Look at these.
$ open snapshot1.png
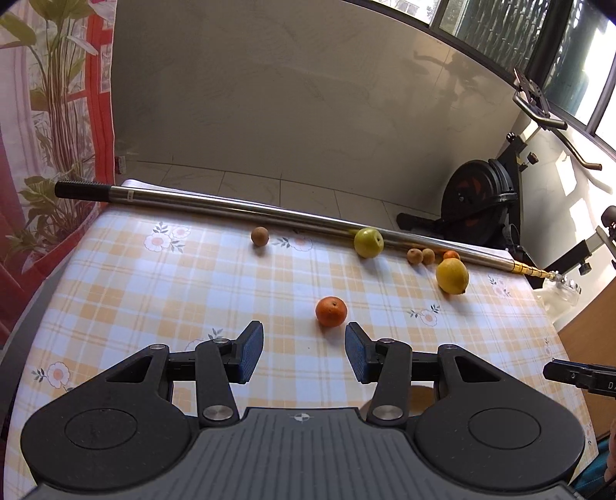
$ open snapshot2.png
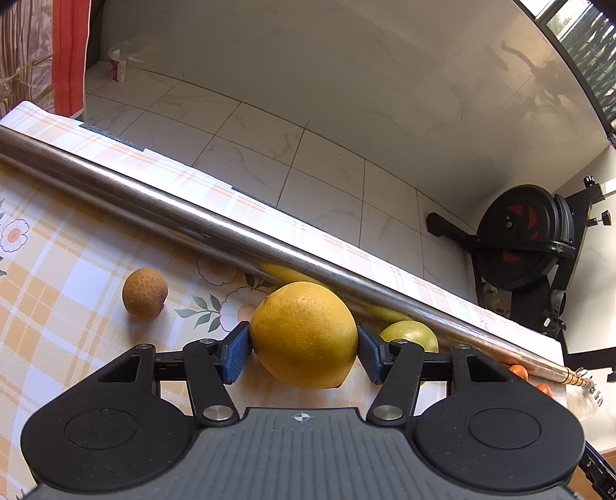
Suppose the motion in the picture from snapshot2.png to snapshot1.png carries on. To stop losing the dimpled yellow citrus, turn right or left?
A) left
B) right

B) right

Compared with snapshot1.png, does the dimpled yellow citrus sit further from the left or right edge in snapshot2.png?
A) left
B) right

B) right

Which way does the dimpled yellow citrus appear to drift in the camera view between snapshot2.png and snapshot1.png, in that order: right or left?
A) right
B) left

A) right

